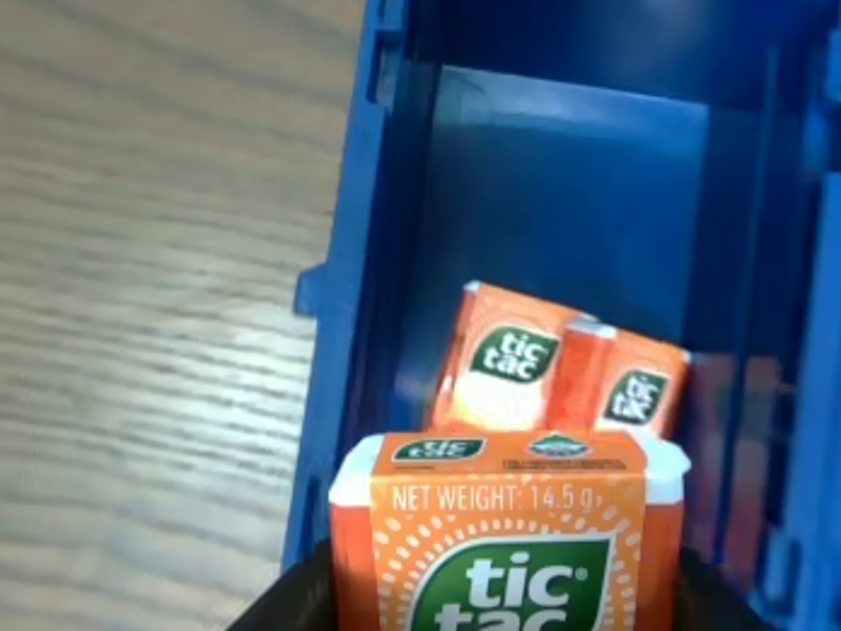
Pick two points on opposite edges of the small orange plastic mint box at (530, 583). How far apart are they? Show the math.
Real span ≈ 3.2 cm
Endpoints: (337, 583), (673, 583)
Span in the image = 673 - 337 = 336 px
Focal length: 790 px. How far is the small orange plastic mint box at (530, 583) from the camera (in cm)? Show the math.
Depth = focal length × real span / span in the image = 790 × 3.2 / 336 = 7.5 cm
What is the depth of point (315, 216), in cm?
22.9
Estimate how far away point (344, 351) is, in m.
0.143
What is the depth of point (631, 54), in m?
0.203
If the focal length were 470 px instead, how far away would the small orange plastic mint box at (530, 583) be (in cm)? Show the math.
Depth = focal length × real span / span in the image = 470 × 3.2 / 336 = 4.5 cm
